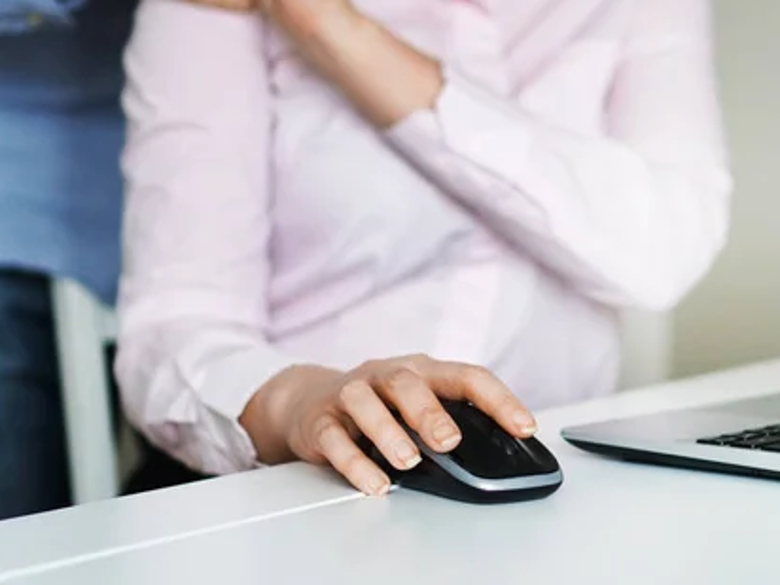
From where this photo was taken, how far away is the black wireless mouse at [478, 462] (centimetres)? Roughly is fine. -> roughly 118 centimetres
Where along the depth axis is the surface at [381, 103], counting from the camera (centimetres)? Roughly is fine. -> roughly 158 centimetres
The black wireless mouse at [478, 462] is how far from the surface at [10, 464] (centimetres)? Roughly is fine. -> roughly 86 centimetres
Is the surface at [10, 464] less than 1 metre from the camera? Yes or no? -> no
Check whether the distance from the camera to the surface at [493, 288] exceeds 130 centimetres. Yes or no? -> yes
